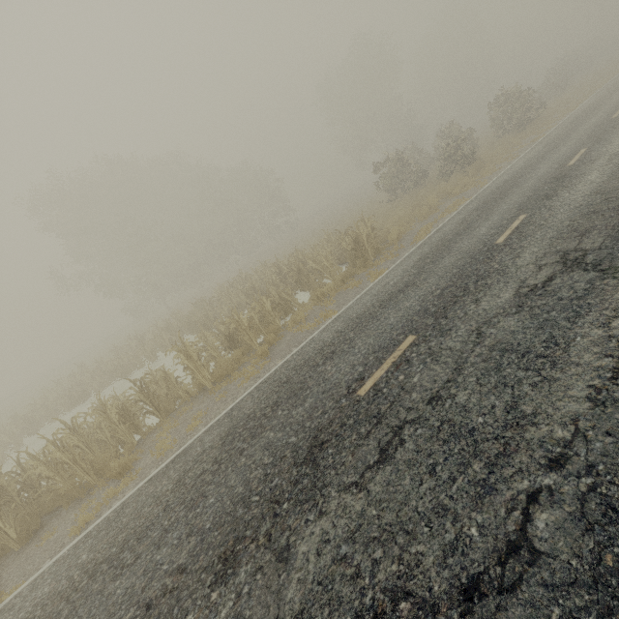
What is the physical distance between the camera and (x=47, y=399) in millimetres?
20000

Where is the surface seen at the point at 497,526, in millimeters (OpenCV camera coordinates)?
(1775, 2049, 2920)

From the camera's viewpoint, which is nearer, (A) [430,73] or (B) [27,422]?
(B) [27,422]

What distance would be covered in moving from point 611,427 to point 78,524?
9.61m

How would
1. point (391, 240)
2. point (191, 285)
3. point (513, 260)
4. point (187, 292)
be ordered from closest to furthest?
point (513, 260)
point (391, 240)
point (191, 285)
point (187, 292)

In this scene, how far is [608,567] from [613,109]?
812 inches

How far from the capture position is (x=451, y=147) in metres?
20.4

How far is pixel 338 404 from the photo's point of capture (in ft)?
18.4

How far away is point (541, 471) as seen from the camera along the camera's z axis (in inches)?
124

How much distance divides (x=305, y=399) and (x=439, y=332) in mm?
2974

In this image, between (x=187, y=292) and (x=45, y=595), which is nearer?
(x=45, y=595)

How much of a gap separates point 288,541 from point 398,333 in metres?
4.33

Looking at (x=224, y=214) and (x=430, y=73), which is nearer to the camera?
(x=224, y=214)

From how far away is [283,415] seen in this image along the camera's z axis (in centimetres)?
620

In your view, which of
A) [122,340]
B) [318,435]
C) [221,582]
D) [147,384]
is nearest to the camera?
[221,582]

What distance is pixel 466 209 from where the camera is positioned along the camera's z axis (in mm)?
12711

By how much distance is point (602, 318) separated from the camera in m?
4.43

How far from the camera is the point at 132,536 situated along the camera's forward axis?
5348 mm
